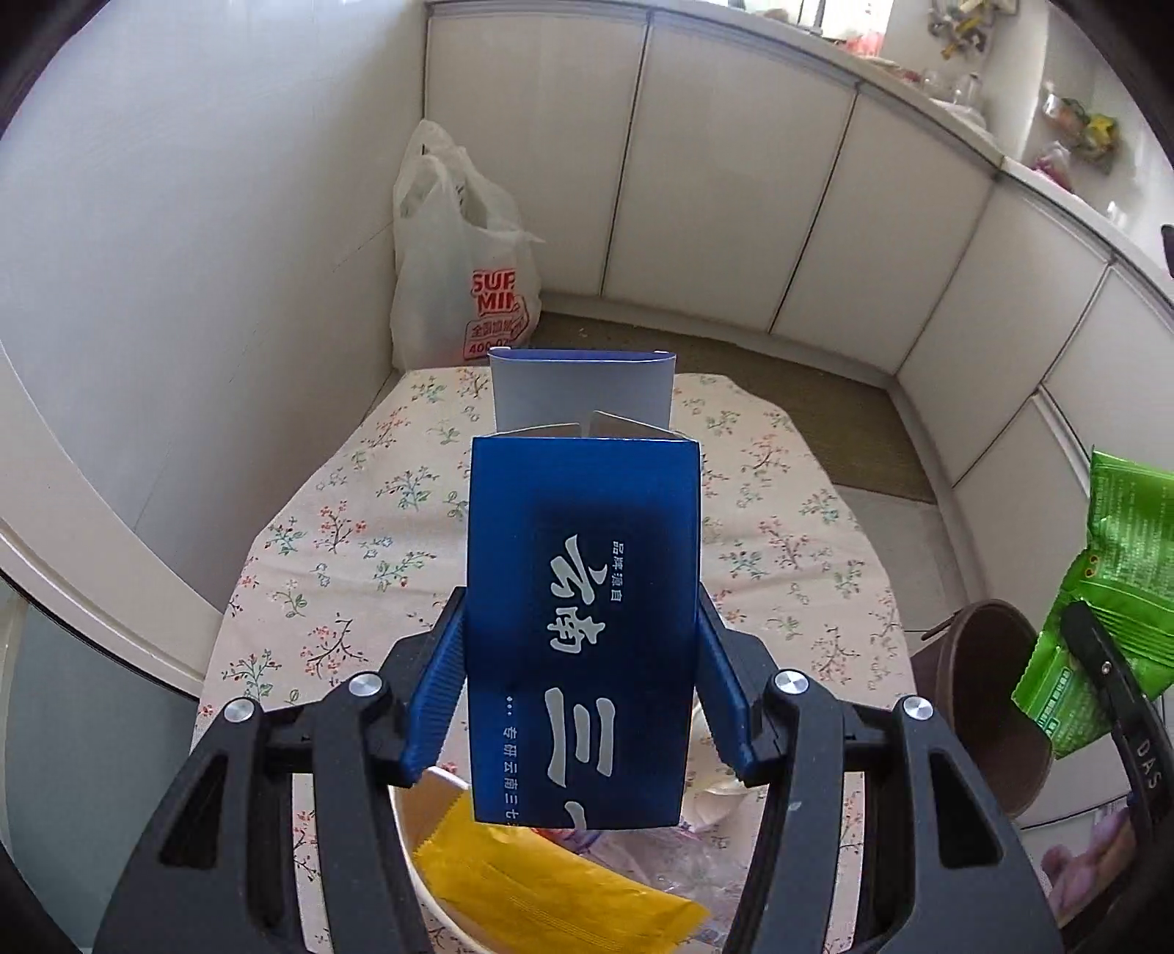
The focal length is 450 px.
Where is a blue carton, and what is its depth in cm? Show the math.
Location: (585, 531)
Edge pixels: (465, 618), (695, 624)
Apparent size = sqrt((695 - 465)^2 + (624 - 618)^2) = 230 px
Actual size ≈ 5.5 cm
Distance from the camera = focal length * actual size / apparent size = 450 * 5.5 / 230 = 10.8 cm
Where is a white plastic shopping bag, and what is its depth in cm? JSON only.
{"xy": [467, 276], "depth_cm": 69.9}
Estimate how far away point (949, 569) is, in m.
0.71
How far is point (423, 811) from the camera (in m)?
0.17
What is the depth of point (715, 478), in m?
0.43
